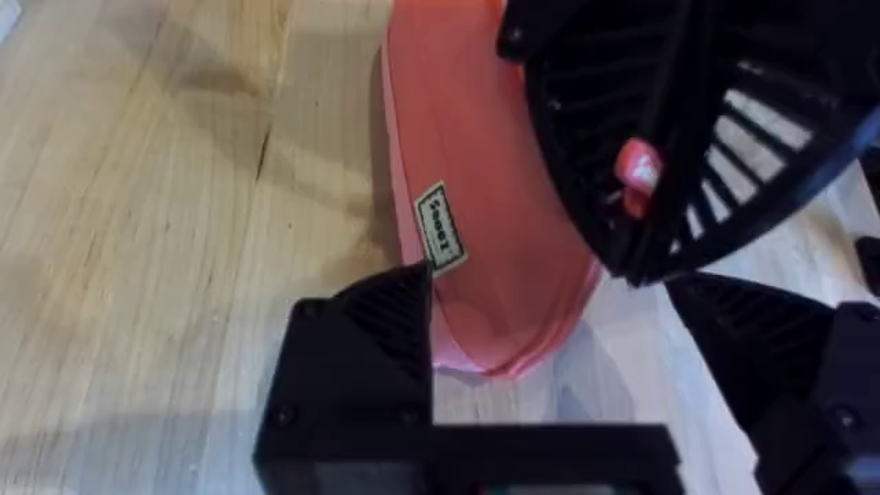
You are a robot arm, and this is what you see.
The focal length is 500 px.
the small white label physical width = 1.5 centimetres
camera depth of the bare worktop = 22.5 centimetres
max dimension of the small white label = 3.5 centimetres
